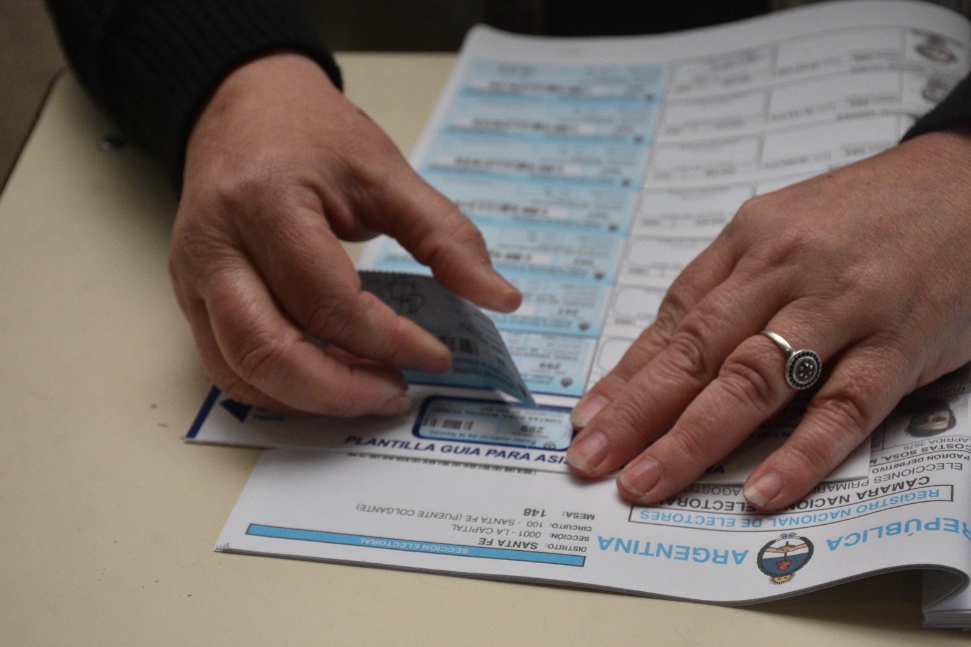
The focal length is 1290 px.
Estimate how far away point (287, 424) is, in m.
0.42
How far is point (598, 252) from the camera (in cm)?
47.1
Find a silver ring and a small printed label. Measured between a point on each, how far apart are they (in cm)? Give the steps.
Silver ring: pixel (797, 363), depth ≈ 37.6 cm
Small printed label: pixel (493, 423), depth ≈ 40.9 cm
Difference across the image ≈ 9.0 cm
Depth difference = 40.9 - 37.6 = 3.3 cm
Total distance = sqrt(difference across the image^2 + depth difference^2) = sqrt(9.0^2 + 3.3^2) = 9.6 cm
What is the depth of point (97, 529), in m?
0.39
